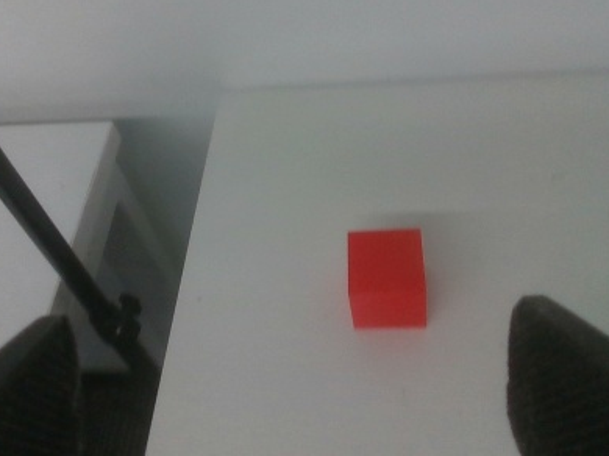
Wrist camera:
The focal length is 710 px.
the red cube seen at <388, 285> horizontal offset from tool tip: Right by 7 centimeters.
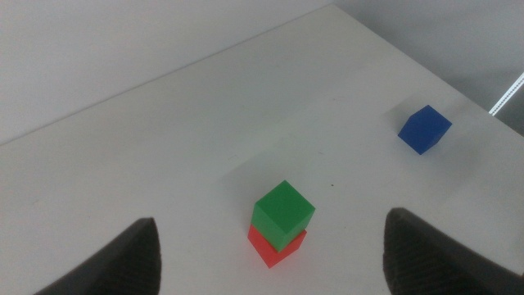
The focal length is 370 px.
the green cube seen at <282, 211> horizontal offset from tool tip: Right by 2 centimeters.
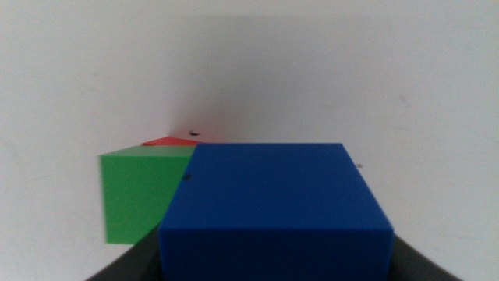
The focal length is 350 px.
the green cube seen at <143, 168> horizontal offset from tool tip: Left by 6 centimeters.
